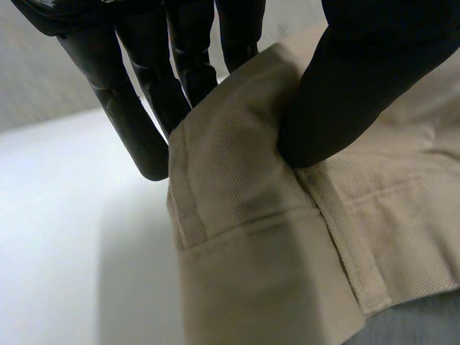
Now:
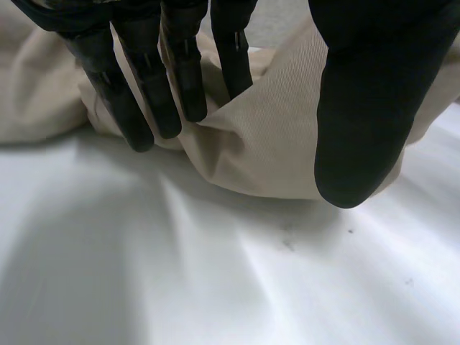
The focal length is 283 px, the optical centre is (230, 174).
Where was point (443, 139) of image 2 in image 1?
out of view
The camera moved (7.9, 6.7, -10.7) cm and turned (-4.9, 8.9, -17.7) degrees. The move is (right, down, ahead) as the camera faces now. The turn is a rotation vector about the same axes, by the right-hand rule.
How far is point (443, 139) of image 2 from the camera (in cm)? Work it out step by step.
In image 1: out of view, so can't triangulate
Depth ≈ 42.3 cm
